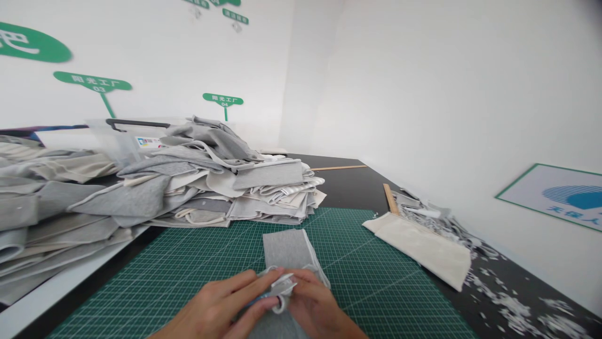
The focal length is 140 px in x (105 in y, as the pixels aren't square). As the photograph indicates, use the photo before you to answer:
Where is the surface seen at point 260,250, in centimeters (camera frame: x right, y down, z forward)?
(-8.6, 25.1, 33.4)

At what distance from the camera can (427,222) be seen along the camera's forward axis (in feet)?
1.589

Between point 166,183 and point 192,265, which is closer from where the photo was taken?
point 192,265

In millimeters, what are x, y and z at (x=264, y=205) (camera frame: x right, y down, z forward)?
(-93, 136, 401)

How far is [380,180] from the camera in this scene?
86.3 cm

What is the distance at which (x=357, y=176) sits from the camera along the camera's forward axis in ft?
2.907

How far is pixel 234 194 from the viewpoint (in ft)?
1.283

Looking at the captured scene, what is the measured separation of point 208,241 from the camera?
0.345m

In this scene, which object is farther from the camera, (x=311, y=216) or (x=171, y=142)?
(x=311, y=216)

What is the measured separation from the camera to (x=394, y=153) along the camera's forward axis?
1.204m

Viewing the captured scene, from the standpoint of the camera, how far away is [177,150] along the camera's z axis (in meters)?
0.363

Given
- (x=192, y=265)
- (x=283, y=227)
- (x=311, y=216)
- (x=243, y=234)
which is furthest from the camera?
(x=311, y=216)

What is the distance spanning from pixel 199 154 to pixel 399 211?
0.714 metres

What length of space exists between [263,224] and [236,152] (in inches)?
12.25

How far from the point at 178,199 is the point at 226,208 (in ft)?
0.389

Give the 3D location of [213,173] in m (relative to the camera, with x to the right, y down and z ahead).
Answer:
(-0.227, 0.018, 0.388)

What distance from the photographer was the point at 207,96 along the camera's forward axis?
1248mm

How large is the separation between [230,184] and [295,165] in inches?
7.83

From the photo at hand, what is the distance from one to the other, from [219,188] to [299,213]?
23.5cm

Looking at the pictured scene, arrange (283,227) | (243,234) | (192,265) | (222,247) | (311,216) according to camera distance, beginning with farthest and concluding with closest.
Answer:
1. (311,216)
2. (283,227)
3. (243,234)
4. (222,247)
5. (192,265)

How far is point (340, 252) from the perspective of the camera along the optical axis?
35.2cm

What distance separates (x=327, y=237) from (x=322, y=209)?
0.131 m

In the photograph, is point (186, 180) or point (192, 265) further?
point (186, 180)
